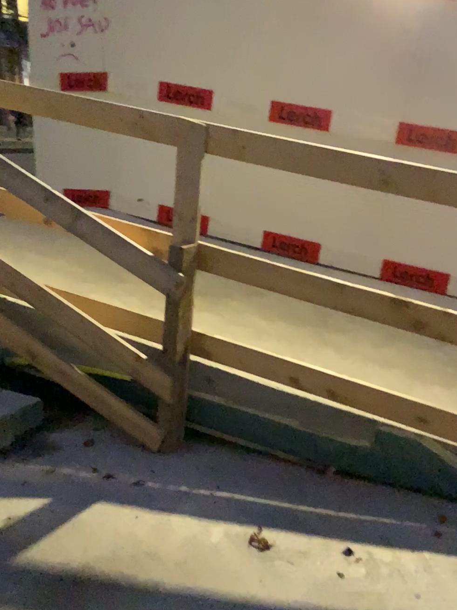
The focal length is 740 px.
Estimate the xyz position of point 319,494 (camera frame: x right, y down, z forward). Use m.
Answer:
(0.39, 0.80, 3.09)

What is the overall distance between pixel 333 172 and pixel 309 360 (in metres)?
1.11

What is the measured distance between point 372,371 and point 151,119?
1.61 meters

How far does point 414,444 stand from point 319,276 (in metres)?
0.82

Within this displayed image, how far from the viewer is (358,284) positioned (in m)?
3.09

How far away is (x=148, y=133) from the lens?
3.32 meters

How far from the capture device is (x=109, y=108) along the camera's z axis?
11.2 ft

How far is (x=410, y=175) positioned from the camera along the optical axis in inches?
112

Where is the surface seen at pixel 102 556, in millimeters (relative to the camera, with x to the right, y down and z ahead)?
(-460, 921, 2677)

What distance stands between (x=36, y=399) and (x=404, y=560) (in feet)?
7.11

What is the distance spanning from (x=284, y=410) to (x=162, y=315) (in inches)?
28.7

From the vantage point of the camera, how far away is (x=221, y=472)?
3276 mm

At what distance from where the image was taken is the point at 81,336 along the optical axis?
3.61 metres

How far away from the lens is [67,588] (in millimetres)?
2485

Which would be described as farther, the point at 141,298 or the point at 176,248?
the point at 141,298

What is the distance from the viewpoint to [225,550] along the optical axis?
2.72 meters

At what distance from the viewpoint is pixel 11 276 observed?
12.4ft

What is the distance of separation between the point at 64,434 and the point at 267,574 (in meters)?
1.54

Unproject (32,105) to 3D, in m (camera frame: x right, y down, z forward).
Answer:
(-0.92, -0.93, 3.55)
